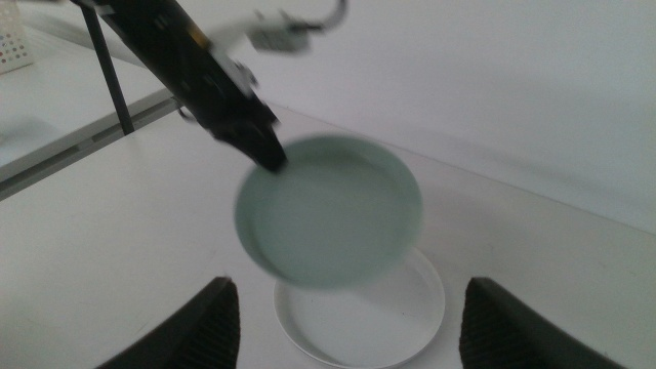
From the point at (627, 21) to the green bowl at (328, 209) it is 0.372 m.
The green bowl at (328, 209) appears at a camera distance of 0.466 m.
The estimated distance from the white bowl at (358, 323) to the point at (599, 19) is 0.417 m.
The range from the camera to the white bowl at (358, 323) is 0.489 m.
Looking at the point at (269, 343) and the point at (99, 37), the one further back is the point at (99, 37).
